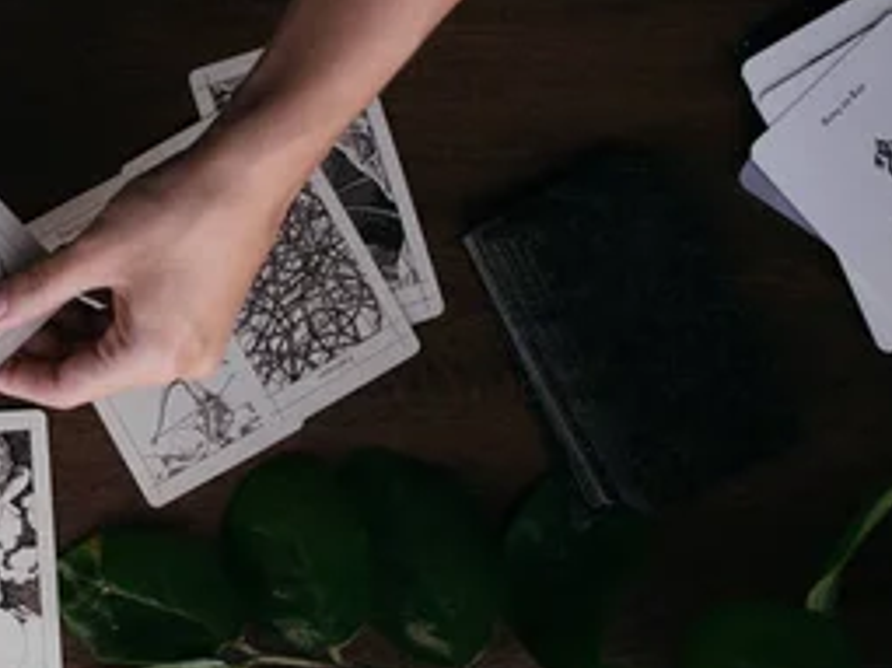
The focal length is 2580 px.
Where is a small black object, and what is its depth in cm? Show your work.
Pixel: (627, 334)
Endpoints: (550, 183), (704, 487)
Apparent size = √((704 − 550)² + (487 − 183)²) = 341 px
Physical size ≈ 12.7 cm
Depth = focal length × physical size ÷ apparent size = 2580 × 12.7 ÷ 341 = 96.1 cm
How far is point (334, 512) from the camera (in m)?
0.89
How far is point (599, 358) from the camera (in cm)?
95.9
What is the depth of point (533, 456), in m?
0.96
